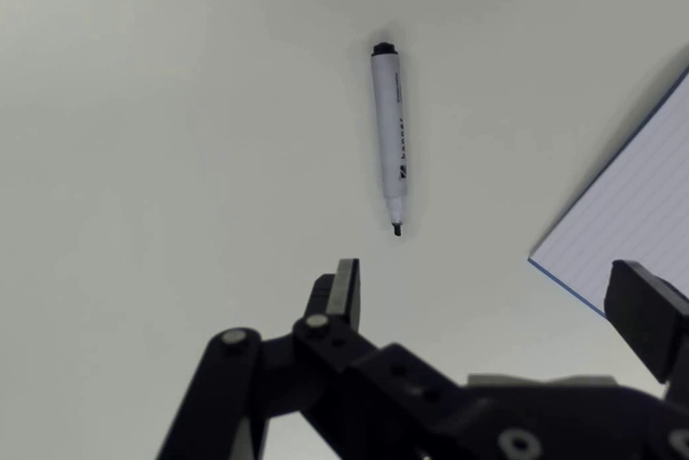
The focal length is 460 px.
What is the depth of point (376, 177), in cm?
30.6
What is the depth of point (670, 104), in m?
0.27
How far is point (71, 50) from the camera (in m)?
0.32
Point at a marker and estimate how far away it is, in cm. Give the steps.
Pixel: (385, 56)
Opposite edges: (383, 42), (399, 235)
Size in pixels = sqrt((399 - 383)^2 + (235 - 42)^2) = 194 px
Real size ≈ 12.1 cm
Distance from the camera = focal length * real size / size in pixels = 460 * 12.1 / 194 = 28.7 cm
